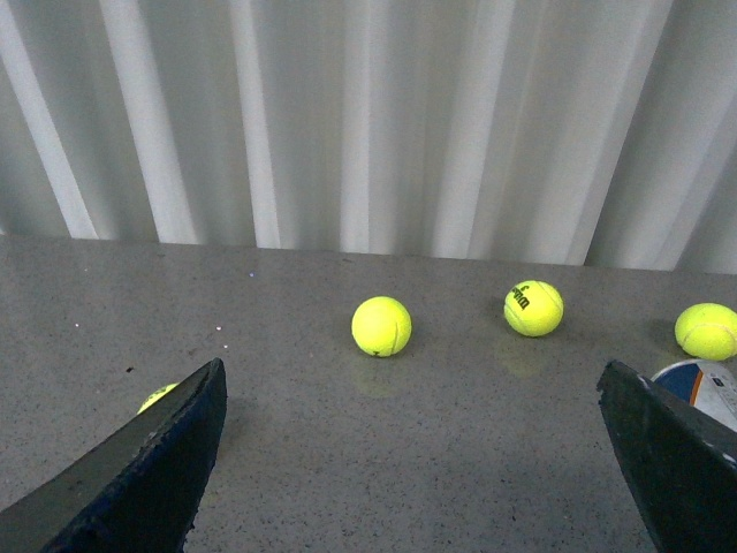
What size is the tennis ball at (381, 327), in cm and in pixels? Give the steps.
Real span: about 6.6 cm
Edge pixels: (381, 296), (381, 356)
Span in the image = 356 - 296 = 60 px
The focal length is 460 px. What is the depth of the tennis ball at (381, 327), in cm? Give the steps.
Distance = focal length * real span / span in the image = 460 * 6.6 / 60 = 50.6 cm
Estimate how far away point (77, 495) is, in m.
0.06
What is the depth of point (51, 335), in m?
0.54
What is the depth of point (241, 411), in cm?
45.1
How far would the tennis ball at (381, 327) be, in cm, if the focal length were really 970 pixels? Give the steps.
Distance = focal length * real span / span in the image = 970 * 6.6 / 60 = 106.7 cm
